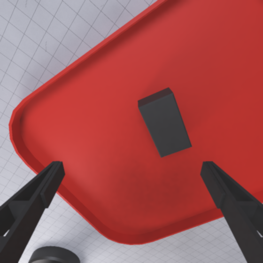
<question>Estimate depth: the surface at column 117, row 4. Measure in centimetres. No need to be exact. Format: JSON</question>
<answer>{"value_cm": 15}</answer>
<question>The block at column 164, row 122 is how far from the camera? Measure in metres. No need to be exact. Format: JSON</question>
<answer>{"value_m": 0.17}</answer>
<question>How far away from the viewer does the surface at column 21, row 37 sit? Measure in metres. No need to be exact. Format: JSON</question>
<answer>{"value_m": 0.16}</answer>
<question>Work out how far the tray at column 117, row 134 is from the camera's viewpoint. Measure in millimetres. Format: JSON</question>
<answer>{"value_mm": 204}</answer>
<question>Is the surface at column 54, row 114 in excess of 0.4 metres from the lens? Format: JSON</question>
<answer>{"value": false}</answer>
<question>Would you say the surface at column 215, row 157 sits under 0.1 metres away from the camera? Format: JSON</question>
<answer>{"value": false}</answer>
